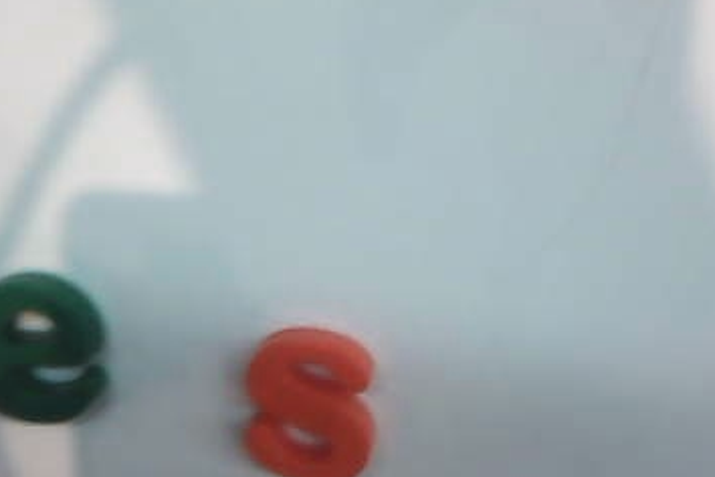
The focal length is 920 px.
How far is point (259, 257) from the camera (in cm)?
13.7
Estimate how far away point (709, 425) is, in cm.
13.4
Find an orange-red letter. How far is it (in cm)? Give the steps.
Position in the image: (312, 429)
Endpoints: (257, 406), (364, 406)
Apparent span = 364 - 257 = 107 px
Actual span ≈ 1.6 cm
Distance from the camera = focal length × actual span / apparent span = 920 × 1.6 / 107 = 13.8 cm
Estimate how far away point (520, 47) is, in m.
0.12
